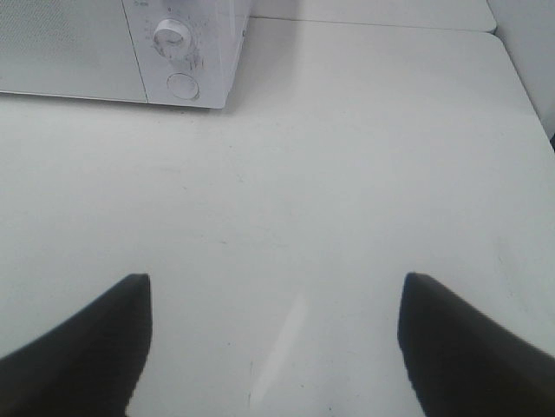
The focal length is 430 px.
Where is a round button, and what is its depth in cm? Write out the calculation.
Position in the image: (184, 87)
Edges: (167, 83), (199, 89)
Size in pixels = sqrt((199 - 167)^2 + (89 - 83)^2) = 33 px
Physical size ≈ 3.6 cm
Depth = focal length * physical size / size in pixels = 430 * 3.6 / 33 = 46.9 cm
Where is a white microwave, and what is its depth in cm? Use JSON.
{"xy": [143, 51], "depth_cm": 46.8}
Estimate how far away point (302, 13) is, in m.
0.698
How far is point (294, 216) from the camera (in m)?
0.440
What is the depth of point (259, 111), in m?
0.544
